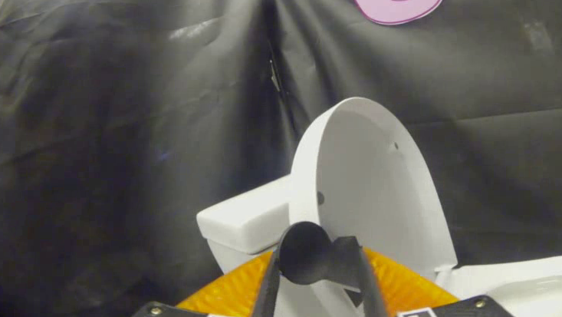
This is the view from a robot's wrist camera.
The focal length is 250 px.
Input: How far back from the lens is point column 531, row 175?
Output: 37.7 cm
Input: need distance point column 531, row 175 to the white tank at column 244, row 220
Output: 65.2 cm
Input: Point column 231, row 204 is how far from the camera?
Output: 26.2 cm
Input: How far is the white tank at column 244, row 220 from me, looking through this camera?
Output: 19.8 cm
